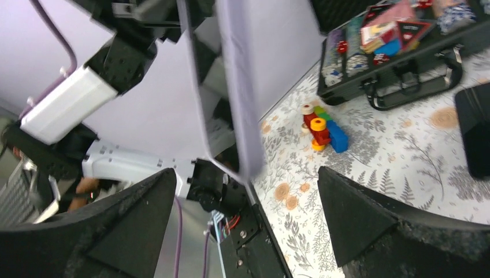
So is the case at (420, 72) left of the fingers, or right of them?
right
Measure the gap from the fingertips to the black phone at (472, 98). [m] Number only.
0.382
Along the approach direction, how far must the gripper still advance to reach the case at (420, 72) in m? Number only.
0.283
